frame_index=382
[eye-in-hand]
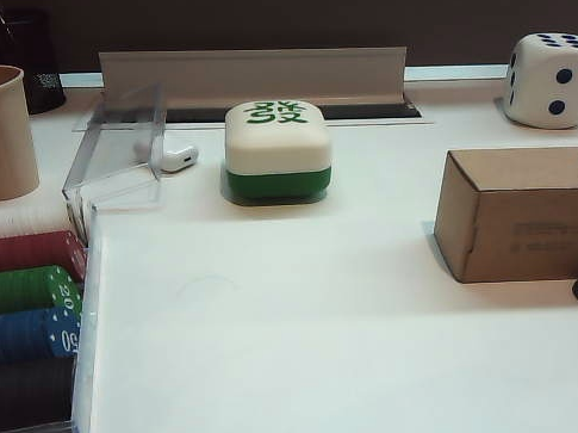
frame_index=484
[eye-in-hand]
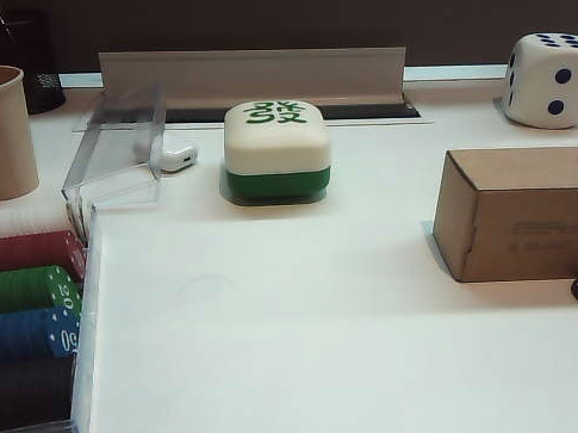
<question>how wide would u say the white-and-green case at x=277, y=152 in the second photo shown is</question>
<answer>approx. 8.3 cm</answer>
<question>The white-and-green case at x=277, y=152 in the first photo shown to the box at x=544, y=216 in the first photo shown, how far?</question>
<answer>approx. 19.4 cm</answer>
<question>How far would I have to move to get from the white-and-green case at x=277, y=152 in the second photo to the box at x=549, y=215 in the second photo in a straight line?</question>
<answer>approx. 19.7 cm</answer>
